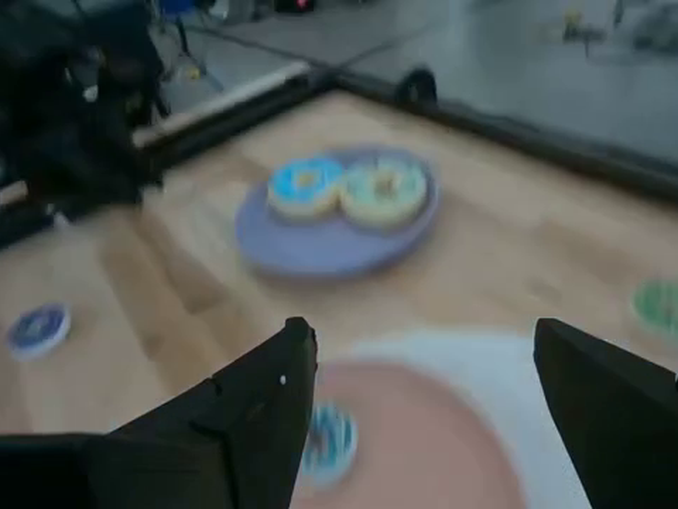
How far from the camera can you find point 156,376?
35.7 centimetres

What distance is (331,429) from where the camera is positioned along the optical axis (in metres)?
0.263

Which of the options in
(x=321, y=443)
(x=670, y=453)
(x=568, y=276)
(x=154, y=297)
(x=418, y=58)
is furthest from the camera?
(x=418, y=58)

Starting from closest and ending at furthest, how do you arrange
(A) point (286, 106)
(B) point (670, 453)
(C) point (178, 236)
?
(B) point (670, 453)
(C) point (178, 236)
(A) point (286, 106)

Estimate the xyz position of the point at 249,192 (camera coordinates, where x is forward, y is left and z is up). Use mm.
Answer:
(535, 101, 70)

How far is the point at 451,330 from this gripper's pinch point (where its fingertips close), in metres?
0.226

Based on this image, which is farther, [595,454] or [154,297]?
[154,297]

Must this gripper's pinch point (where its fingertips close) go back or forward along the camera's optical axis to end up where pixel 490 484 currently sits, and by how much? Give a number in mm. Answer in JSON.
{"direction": "forward", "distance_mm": 117}

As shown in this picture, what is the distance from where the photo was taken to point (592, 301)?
0.312 metres

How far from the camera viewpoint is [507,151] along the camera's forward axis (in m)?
0.480

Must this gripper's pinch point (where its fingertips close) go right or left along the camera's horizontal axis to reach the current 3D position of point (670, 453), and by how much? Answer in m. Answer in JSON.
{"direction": "right", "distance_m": 0.026}

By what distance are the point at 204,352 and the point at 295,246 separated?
12.6cm

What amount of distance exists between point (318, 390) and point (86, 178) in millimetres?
244

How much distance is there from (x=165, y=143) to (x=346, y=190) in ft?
1.112

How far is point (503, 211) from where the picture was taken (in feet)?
1.338

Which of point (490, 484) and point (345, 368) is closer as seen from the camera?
point (490, 484)

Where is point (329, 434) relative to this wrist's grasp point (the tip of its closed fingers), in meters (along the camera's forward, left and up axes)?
(0.153, 0.025, -0.083)

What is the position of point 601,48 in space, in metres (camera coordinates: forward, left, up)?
(2.628, -1.582, 1.244)

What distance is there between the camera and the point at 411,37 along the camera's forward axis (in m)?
3.379

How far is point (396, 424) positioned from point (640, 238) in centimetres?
25.0

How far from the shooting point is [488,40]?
3055mm

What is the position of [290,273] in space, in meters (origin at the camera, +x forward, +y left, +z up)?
(0.383, 0.039, -0.016)

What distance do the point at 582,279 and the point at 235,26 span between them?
4432mm

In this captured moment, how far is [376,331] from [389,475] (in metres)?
0.111

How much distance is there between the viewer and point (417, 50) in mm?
3162

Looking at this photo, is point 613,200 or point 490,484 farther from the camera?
point 613,200

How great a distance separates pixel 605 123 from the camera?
2036 millimetres
